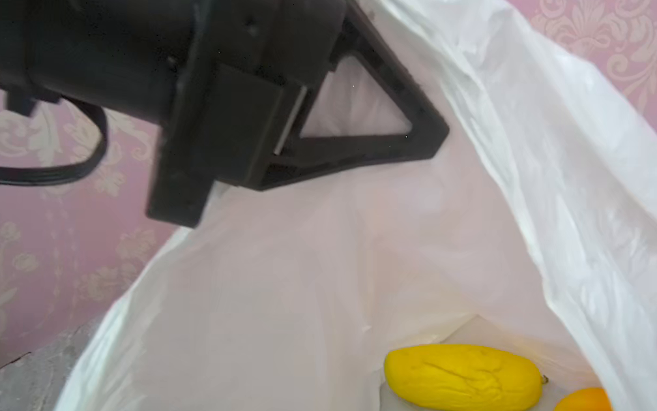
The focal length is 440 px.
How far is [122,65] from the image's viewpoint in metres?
0.115

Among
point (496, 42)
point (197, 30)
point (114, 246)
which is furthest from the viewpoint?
point (114, 246)

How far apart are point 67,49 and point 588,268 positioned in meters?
0.142

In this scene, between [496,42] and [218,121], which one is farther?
[496,42]

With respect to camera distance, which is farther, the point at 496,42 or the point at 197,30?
the point at 496,42

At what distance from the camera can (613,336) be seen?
10.5 centimetres

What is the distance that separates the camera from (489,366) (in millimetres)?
327

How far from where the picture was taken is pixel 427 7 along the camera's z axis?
0.414 ft

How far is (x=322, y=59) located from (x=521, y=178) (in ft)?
0.215

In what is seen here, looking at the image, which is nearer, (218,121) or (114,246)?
(218,121)

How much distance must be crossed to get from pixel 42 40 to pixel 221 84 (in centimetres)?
4.5

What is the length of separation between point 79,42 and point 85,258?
0.541 m

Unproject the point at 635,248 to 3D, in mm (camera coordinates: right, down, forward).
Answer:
(101, 13, 137)

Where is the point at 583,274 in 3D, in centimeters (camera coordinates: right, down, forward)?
(6.9, 1.8, 11.4)

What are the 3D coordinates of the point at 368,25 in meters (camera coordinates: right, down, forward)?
(0.013, -0.051, 0.136)

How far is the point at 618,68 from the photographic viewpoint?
19.72 inches

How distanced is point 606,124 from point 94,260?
1.987 feet

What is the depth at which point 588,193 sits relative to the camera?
13.1 cm

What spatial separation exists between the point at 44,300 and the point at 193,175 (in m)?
0.565

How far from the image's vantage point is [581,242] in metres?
0.118

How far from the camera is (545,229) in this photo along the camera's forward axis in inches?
4.69

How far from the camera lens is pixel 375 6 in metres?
0.139

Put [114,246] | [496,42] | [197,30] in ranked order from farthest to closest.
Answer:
[114,246], [496,42], [197,30]
